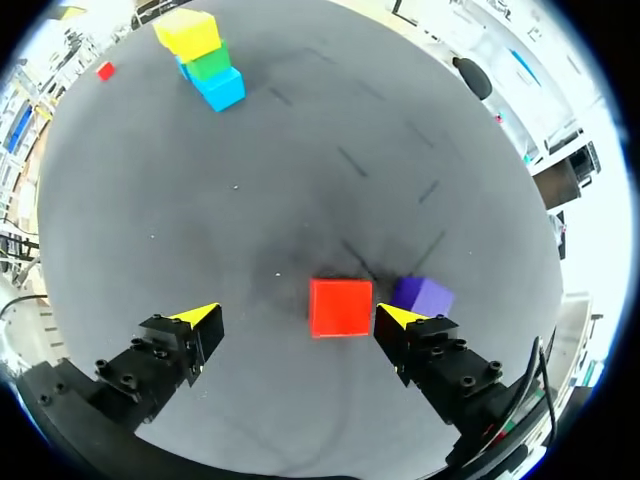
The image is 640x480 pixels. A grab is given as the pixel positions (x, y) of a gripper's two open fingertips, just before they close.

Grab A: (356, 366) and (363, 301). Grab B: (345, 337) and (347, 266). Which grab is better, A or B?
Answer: B

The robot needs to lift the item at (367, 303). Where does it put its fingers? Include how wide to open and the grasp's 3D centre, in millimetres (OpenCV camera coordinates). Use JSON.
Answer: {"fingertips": [[290, 303], [373, 301]], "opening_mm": 53, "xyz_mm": [17, 43, 123]}

